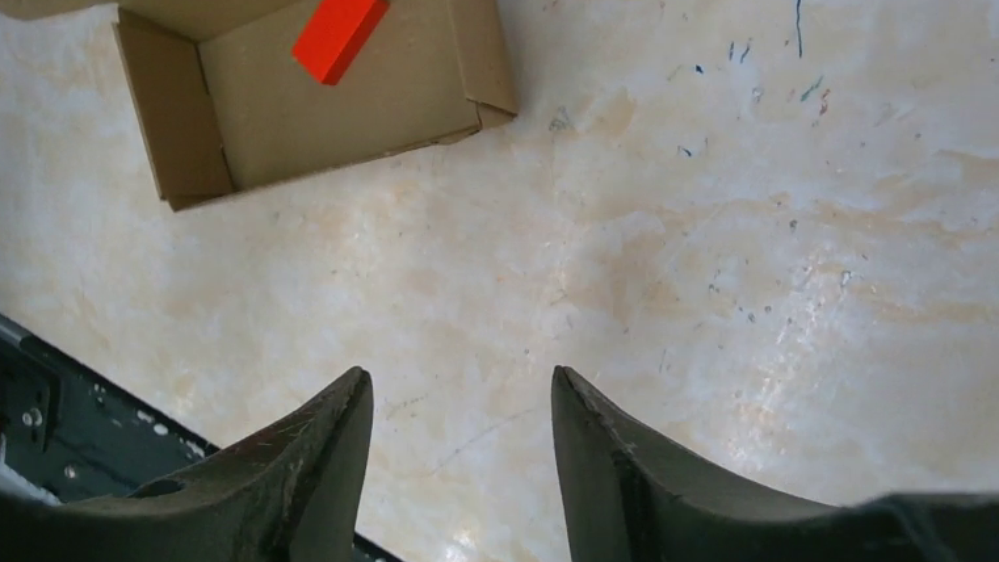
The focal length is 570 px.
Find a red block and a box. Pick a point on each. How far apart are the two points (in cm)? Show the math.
Red block: at (347, 16), depth ≈ 27.4 cm
Box: at (246, 128), depth ≈ 32.2 cm
Difference across the image ≈ 7.9 cm
Depth difference = 32.2 - 27.4 = 4.8 cm
Total distance = √(difference across the image² + depth difference²) = √(7.9² + 4.8²) = 9.2 cm
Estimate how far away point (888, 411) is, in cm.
23.7
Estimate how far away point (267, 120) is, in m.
0.32
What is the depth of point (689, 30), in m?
0.24
